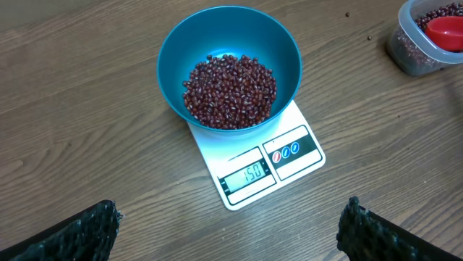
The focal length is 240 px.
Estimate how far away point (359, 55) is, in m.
0.40
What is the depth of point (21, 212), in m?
0.32
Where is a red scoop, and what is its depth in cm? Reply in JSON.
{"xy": [444, 29], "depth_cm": 36.5}
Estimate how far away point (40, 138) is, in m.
0.35
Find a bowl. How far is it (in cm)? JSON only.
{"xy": [228, 30], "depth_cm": 32.5}
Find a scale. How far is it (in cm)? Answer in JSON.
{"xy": [257, 159], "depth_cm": 32.0}
